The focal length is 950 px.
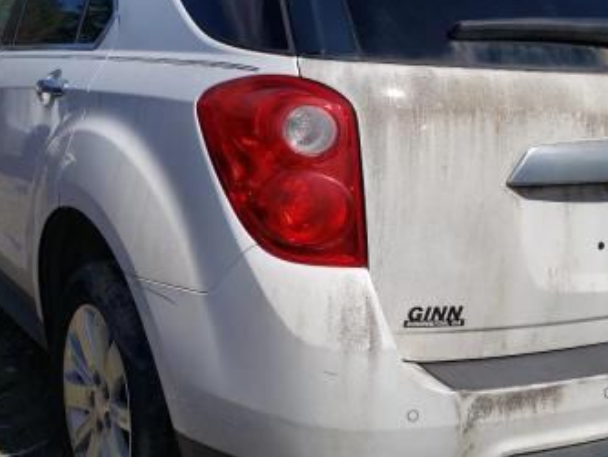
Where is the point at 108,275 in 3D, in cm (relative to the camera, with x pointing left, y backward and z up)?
(51, -244, -12)

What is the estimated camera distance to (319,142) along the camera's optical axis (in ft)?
6.24

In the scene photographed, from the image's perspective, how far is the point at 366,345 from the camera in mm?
1864

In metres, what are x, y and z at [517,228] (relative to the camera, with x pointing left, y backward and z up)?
(-0.45, -2.00, 0.00)

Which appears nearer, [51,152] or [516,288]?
[516,288]

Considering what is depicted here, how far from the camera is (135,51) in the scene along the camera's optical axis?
2.49 meters

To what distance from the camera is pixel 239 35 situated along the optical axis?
6.97 ft

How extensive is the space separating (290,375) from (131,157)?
2.38 ft

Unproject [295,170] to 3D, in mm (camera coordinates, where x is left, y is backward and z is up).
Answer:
(17, -1899, 117)

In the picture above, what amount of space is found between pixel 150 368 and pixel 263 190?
24.7 inches

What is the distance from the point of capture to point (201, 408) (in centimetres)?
205

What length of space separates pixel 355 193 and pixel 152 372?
742 mm

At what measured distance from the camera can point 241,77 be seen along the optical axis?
2.02m

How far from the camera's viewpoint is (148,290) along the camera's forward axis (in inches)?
85.1

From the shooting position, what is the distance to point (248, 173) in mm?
1937

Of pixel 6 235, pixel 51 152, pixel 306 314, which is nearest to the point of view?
pixel 306 314

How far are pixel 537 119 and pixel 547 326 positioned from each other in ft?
1.47

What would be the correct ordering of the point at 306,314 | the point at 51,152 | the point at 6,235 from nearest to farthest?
the point at 306,314
the point at 51,152
the point at 6,235

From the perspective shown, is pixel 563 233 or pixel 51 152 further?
pixel 51 152

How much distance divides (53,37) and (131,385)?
1420 millimetres

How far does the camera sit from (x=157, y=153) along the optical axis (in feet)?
7.16

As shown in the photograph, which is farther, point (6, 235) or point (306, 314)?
point (6, 235)

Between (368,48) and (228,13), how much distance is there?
402 millimetres
